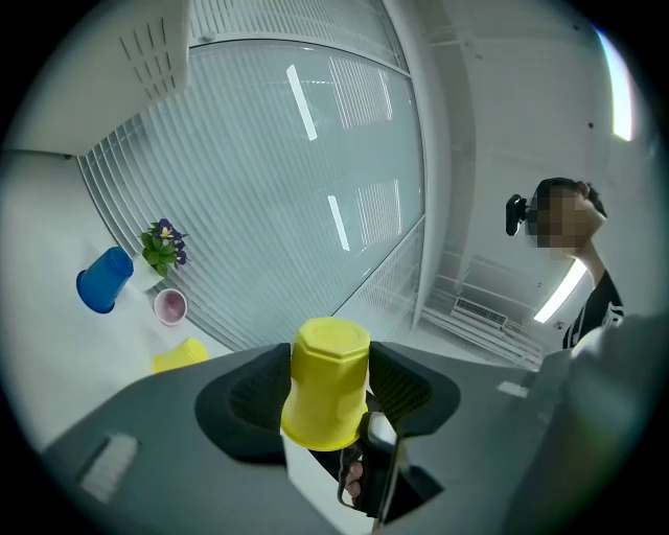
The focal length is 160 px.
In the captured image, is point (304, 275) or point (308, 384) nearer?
point (308, 384)

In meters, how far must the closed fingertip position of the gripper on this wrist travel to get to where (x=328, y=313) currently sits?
0.680

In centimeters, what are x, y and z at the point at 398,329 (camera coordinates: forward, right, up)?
(194.0, 84.6, -85.4)

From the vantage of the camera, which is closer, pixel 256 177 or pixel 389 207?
pixel 256 177

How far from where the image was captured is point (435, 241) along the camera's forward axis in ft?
5.693

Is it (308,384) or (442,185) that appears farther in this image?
(442,185)

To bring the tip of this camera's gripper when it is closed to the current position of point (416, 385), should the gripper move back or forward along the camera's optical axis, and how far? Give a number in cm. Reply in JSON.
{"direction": "back", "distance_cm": 5.5}

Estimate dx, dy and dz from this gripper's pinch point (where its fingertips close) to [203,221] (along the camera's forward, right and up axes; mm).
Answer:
(201, -331, 164)

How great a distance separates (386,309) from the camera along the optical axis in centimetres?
131.9

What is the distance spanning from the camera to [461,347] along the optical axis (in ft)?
7.153

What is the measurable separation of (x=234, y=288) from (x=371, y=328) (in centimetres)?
108.5

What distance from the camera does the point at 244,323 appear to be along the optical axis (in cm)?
47.0

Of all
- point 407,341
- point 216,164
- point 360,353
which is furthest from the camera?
point 407,341

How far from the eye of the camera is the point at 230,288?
411 mm

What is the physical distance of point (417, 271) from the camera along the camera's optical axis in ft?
5.541

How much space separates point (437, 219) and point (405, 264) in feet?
2.554

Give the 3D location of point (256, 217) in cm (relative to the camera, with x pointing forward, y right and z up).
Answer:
(40.6, -22.1, 13.6)

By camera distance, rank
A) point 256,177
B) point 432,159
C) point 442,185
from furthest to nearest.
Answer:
point 442,185
point 432,159
point 256,177

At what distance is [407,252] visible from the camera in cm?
124.6

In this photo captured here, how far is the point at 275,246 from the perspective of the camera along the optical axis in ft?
1.556

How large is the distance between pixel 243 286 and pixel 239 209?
0.745 ft

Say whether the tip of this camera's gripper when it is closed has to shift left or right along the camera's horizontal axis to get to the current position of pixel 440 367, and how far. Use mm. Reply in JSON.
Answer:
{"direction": "right", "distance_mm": 38}

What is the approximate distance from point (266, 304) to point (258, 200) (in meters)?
0.340

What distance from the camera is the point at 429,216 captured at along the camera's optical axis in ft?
4.282

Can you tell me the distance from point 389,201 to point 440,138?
3.674ft

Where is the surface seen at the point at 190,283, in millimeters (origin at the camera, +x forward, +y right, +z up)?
(326, -379, -47)

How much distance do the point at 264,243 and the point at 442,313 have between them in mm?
3022
